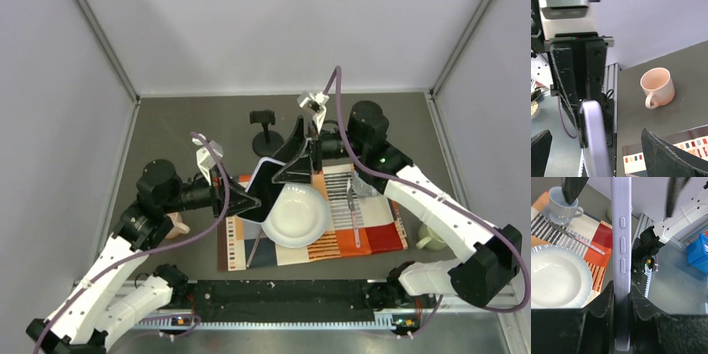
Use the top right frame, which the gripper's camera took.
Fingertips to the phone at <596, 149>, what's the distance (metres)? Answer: 0.03 metres.
